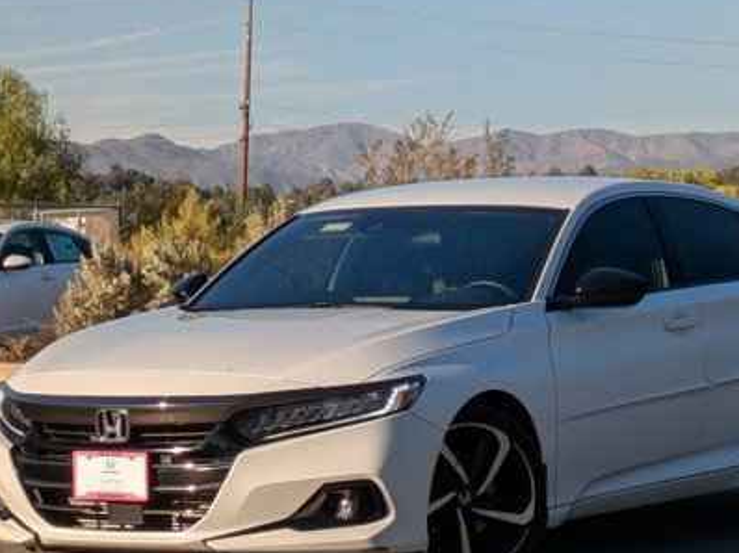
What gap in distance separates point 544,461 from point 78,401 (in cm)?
178

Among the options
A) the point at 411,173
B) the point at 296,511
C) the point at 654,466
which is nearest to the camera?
the point at 296,511

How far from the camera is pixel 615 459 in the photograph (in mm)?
9558

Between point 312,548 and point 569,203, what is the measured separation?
2.23 m

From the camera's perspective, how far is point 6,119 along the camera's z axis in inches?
2996

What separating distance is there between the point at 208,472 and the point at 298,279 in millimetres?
1685

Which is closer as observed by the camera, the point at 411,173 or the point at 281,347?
the point at 281,347

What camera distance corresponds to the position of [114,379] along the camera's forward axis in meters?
8.67

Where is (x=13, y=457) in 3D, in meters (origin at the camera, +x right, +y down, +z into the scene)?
(-1.31, 0.67, 8.92)

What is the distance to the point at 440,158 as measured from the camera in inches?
1214

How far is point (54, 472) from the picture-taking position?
28.6ft

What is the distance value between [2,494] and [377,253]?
1.88 meters

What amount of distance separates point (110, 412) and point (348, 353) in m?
0.87

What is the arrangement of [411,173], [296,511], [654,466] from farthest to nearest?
[411,173], [654,466], [296,511]

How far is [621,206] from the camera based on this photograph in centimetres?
1017

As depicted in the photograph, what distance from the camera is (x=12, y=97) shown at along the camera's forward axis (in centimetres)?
7718

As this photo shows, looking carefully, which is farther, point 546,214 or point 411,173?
point 411,173

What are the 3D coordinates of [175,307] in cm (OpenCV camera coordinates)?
(-81, 13, 1014)

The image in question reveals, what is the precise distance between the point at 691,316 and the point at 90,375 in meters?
2.74

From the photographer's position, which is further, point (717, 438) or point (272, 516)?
point (717, 438)

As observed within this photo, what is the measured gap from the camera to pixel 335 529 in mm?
8374

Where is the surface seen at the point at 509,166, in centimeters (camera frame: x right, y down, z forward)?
(189, -149, 3240)

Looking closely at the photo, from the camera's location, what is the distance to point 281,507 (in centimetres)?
836
